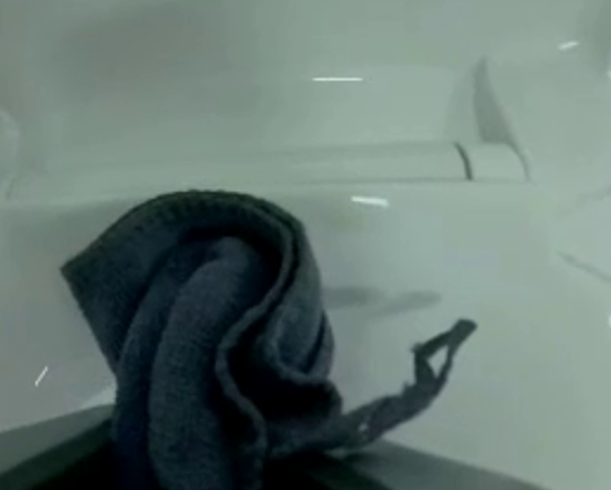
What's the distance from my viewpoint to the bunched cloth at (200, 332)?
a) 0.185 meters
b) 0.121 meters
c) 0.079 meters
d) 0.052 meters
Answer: c
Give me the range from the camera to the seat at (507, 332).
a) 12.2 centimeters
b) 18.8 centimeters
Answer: a
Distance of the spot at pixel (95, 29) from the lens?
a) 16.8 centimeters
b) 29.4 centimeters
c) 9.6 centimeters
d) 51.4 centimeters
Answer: c
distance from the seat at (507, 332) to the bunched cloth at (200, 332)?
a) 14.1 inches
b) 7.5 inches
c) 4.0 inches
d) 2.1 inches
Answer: c
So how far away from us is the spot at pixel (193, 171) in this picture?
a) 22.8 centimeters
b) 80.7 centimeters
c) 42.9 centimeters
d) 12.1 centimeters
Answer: d
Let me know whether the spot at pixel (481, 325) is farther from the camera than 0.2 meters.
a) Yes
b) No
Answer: b
